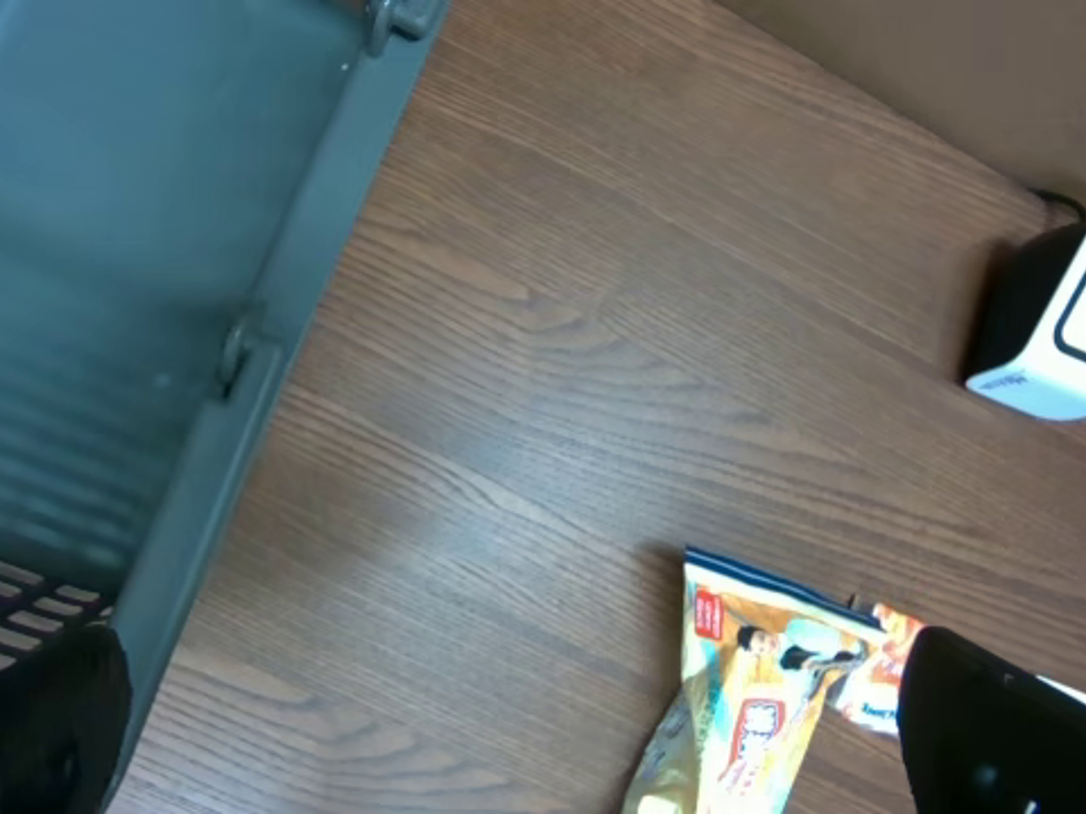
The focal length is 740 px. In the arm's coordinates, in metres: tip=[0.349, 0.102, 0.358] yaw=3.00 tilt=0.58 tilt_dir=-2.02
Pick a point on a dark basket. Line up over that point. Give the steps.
Dark basket: pixel (46, 340)
Going straight down, the gripper lands at: (384, 519)
Error right in the image ≈ -0.198 m
Error up in the image ≈ 0.103 m
Image right, in the arm's axes = (cos(yaw), sin(yaw)) = (cos(3.00), sin(3.00)) = (-0.990, 0.141)
Image up, in the arm's axes = (-sin(yaw), cos(yaw)) = (-0.141, -0.990)
Move = error right · image right + error up · image up = -0.198 · (-0.990, 0.141) + 0.103 · (-0.141, -0.990) = (0.181, -0.130) m
Target = tip + move = (0.349, 0.102) + (0.181, -0.130) = (0.530, -0.028) m
Distance to move = √(0.181² + (-0.130)²) = 0.223 m
Lined up to begin with (within 0.02 m)? 0.223 ≥ 0.02, so no
